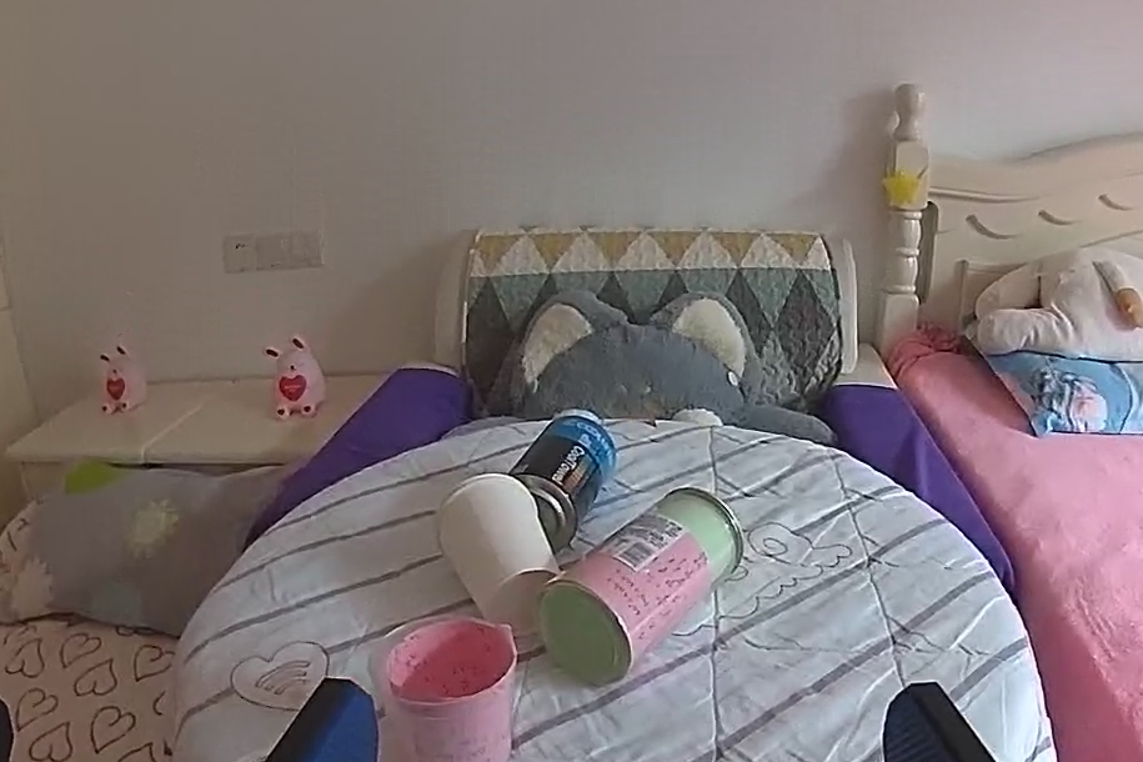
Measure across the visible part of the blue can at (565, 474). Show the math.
True span ≈ 6.2 cm
Opposite edges: (530, 446), (595, 498)
Span in the image = sqrt((595 - 530)^2 + (498 - 446)^2) = 83 px
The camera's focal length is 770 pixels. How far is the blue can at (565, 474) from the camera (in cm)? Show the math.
Distance = focal length * true span / span in the image = 770 * 6.2 / 83 = 57.5 cm
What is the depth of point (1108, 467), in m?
0.983
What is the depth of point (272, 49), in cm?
132.1
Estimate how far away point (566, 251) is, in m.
1.356
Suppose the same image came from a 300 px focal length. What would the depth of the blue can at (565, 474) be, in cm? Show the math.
Distance = focal length * true span / span in the image = 300 * 6.2 / 83 = 22.4 cm
